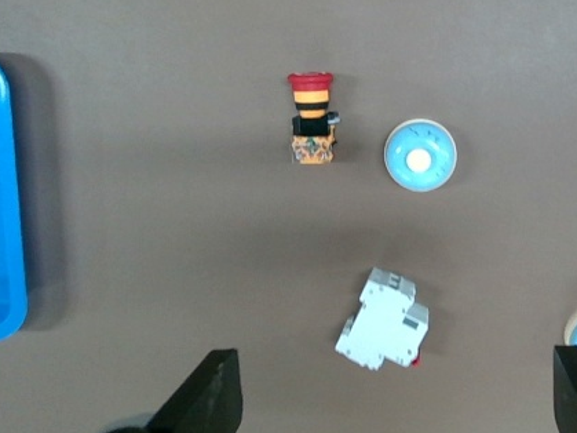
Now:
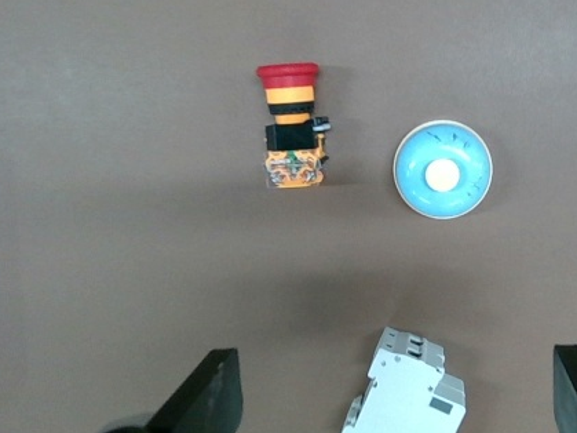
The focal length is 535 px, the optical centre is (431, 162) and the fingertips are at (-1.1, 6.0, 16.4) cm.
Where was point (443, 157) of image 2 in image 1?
[420, 147]
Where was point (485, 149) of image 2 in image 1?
[452, 142]
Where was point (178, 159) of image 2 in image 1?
[225, 137]
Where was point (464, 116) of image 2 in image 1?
[438, 116]
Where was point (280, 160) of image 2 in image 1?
[302, 143]
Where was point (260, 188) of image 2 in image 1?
[286, 161]
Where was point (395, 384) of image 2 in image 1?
[379, 306]
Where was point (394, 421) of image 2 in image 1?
[376, 332]
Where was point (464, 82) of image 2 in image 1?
[440, 91]
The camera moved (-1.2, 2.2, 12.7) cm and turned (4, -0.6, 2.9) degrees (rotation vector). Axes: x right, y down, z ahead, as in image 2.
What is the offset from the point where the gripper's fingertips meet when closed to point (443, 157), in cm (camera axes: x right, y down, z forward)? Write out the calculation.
Same point in image 1: (420, 147)
Lens distortion: small
With the camera's turn undone = (420, 147) rotated by (-4, 0.6, -2.9) degrees = (426, 185)
Shift in y = 185 - 157 = 28 px
Pixels from centre = 185 - 162 = 23 px
Depth = (focal length × move down - pixels from centre × move ahead) / shift = (535 × 2.2 - 23 × 12.7) / 28 = (1177 - 292.1) / 28 = 884.9 / 28 = 31.6 cm
Right of the camera = (x - centre x) × depth / focal length = (443 - 431) × 31.6 / 535 = 0.7 cm
Down from the camera = (y - centre y) × depth / focal length = (157 - 162) × 31.6 / 535 = -0.3 cm
Offset = (right, down, depth) - fingertips = (0.7, -0.3, 31.6) - (-1.1, 6.0, 16.4) = (1.8, -6.3, 15.2) cm
Between the fingers? no
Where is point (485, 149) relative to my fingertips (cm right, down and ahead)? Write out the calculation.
Same point in image 1: (452, 142)
Lens distortion: small
With the camera's turn undone = (452, 142) rotated by (-4, 0.6, -2.9) degrees = (458, 178)
Shift in y = 178 - 149 = 29 px
Pixels from centre = 178 - 162 = 16 px
Depth = (focal length × move down - pixels from centre × move ahead) / shift = (535 × 2.2 - 16 × 12.7) / 29 = (1177 - 203.2) / 29 = 973.8 / 29 = 33.6 cm
Right of the camera = (x - centre x) × depth / focal length = (485 - 431) × 33.6 / 535 = 3.4 cm
Down from the camera = (y - centre y) × depth / focal length = (149 - 162) × 33.6 / 535 = -0.8 cm
Offset = (right, down, depth) - fingertips = (3.4, -0.8, 33.6) - (-1.1, 6.0, 16.4) = (4.5, -6.8, 17.2) cm
Between the fingers? no
